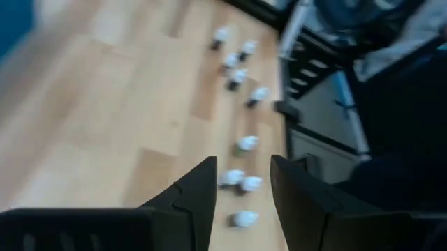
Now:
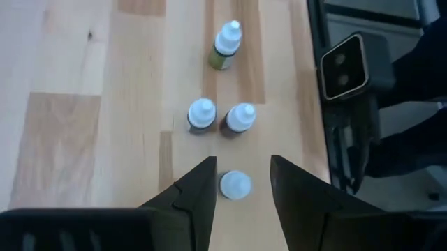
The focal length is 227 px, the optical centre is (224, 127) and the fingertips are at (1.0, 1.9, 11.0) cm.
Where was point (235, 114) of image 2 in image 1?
[249, 181]
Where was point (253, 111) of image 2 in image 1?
[259, 181]
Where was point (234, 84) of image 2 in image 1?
[244, 165]
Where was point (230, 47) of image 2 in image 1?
[250, 147]
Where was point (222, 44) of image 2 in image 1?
[245, 145]
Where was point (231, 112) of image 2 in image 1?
[246, 180]
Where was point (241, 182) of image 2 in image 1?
[249, 215]
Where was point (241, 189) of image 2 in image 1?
[248, 220]
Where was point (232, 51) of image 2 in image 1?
[250, 149]
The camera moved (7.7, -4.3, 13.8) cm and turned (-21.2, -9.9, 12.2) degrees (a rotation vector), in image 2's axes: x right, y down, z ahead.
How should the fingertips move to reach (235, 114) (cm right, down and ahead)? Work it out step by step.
Match in image 1: (249, 181)
Lens distortion: small
With the camera's turn undone = (249, 181) rotated by (21.2, 9.9, -12.2) degrees = (292, 86)
Shift in x = 292 - 235 = 57 px
Pixels from centre = 292 - 224 = 68 px
Depth = (focal length × move right - pixels from centre × move ahead) / shift = (227 × 7.7 - 68 × 13.8) / 57 = (1747.9 - 938.4) / 57 = 809.5 / 57 = 14.2 cm
Right of the camera = (x - centre x) × depth / focal length = (235 - 224) × 14.2 / 227 = 0.7 cm
Down from the camera = (y - centre y) × depth / focal length = (114 - 127) × 14.2 / 227 = -0.8 cm
From the fingertips = (right, down, depth) - fingertips = (0.7, -0.8, 14.2) - (1.0, 1.9, 11.0) = (-0.3, -2.7, 3.2) cm
Between the fingers? no
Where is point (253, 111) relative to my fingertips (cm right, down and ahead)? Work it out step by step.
Match in image 1: (259, 181)
Lens distortion: small
With the camera's turn undone = (259, 181) rotated by (21.2, 9.9, -12.2) degrees = (302, 83)
Shift in x = 302 - 253 = 49 px
Pixels from centre = 302 - 224 = 78 px
Depth = (focal length × move right - pixels from centre × move ahead) / shift = (227 × 7.7 - 78 × 13.8) / 49 = (1747.9 - 1076.4) / 49 = 671.5 / 49 = 13.7 cm
Right of the camera = (x - centre x) × depth / focal length = (253 - 224) × 13.7 / 227 = 1.8 cm
Down from the camera = (y - centre y) × depth / focal length = (111 - 127) × 13.7 / 227 = -1.0 cm
From the fingertips = (right, down, depth) - fingertips = (1.8, -1.0, 13.7) - (1.0, 1.9, 11.0) = (0.8, -2.9, 2.7) cm
Between the fingers? no
